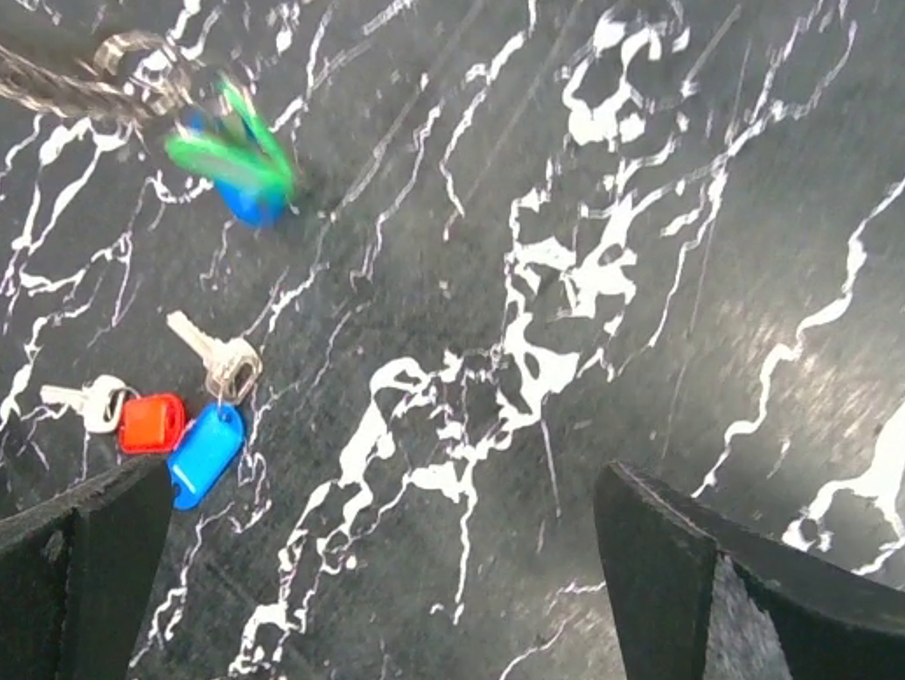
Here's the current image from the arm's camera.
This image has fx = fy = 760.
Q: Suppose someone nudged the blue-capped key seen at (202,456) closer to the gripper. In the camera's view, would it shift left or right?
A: Right
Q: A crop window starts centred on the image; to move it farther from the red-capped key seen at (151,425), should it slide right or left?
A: Right
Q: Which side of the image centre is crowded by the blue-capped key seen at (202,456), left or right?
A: Left
